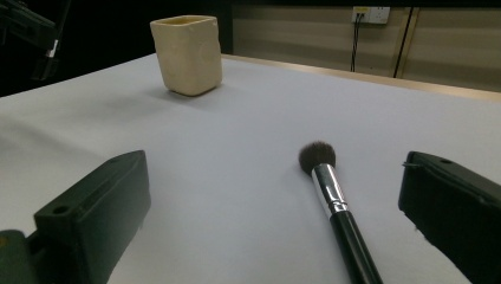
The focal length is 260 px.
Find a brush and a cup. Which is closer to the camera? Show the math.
Brush: at (317, 155), depth ≈ 23.0 cm
Cup: at (184, 33), depth ≈ 35.6 cm
Depths: 23.0 < 35.6
Closer: brush
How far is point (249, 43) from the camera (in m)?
1.698
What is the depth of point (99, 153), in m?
0.291
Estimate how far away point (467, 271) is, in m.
0.067
